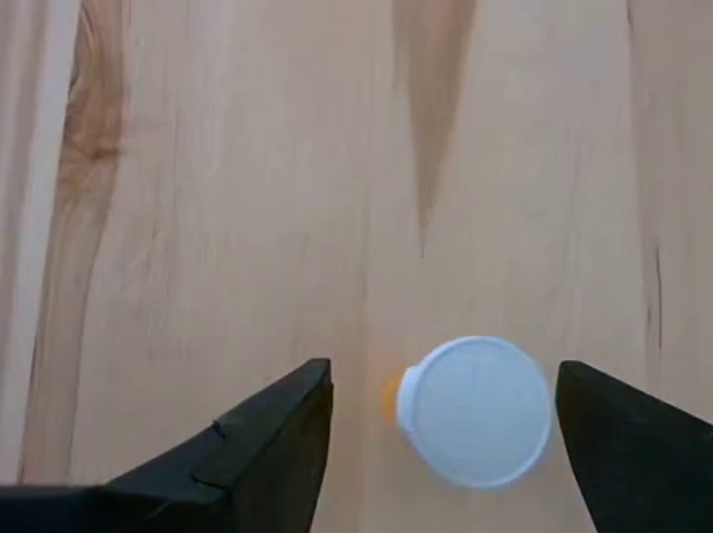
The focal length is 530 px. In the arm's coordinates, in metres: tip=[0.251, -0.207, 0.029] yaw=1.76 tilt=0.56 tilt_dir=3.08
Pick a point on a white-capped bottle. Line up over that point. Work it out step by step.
White-capped bottle: pixel (476, 411)
Spot straight below the gripper: (456, 386)
Offset right in the picture ~ -0.001 m
Offset up in the picture ~ -0.004 m
Picture right, in the arm's axes = (cos(yaw), sin(yaw)) = (cos(1.76), sin(1.76)) = (-0.188, 0.982)
Picture up, in the arm's axes = (-sin(yaw), cos(yaw)) = (-0.982, -0.188)
Move = offset right * picture right + offset up * picture up = -0.001 * (-0.188, 0.982) + (-0.004) * (-0.982, -0.188) = (0.004, 0.000) m
Target = tip + move = (0.251, -0.207) + (0.004, 0.000) = (0.255, -0.207) m
Distance to move = sqrt(0.004**2 + 0.000**2) = 0.004 m
Lined up before the move (within 0.02 m)? 0.004 < 0.02, so yes
